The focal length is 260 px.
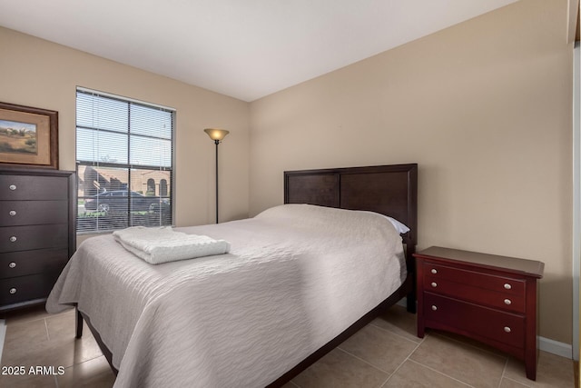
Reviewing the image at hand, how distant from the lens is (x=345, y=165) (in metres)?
3.03

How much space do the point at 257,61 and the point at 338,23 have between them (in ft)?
3.36

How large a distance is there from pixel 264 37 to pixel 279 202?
2079 mm

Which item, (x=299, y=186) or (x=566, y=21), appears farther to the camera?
(x=299, y=186)

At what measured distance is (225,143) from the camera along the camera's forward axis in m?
3.96

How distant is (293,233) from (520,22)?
2.34m

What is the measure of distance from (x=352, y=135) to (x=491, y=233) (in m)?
1.58

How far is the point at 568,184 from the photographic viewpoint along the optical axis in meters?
1.76

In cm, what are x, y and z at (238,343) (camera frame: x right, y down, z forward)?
(-20, 58, 103)

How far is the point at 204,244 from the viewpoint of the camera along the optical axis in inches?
54.5

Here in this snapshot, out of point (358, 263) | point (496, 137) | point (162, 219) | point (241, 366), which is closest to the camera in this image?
point (241, 366)

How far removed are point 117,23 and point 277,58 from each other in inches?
57.8

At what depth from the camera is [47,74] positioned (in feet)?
8.42

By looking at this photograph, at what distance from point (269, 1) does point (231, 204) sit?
8.87ft

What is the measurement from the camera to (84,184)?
285 centimetres

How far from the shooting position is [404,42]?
251 centimetres

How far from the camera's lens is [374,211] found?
262 cm

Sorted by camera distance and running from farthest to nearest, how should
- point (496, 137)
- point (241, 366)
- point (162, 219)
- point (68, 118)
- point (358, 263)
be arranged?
point (162, 219)
point (68, 118)
point (496, 137)
point (358, 263)
point (241, 366)

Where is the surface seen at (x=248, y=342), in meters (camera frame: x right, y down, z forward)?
(-0.17, 0.59, 1.05)

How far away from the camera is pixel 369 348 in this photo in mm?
1846

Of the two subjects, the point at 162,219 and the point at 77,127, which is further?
the point at 162,219

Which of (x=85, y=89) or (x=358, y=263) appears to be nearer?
(x=358, y=263)

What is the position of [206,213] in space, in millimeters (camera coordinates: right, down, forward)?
(-1198, 272, 3742)
